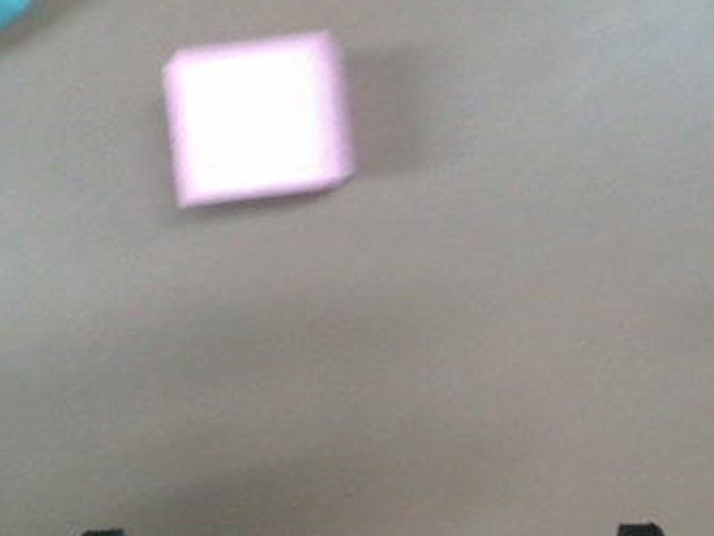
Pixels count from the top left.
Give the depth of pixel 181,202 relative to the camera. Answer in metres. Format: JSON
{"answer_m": 0.409}

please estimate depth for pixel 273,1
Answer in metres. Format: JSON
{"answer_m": 0.394}

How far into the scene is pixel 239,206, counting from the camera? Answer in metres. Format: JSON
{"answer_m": 0.406}

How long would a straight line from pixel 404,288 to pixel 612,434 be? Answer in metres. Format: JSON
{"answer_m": 0.124}

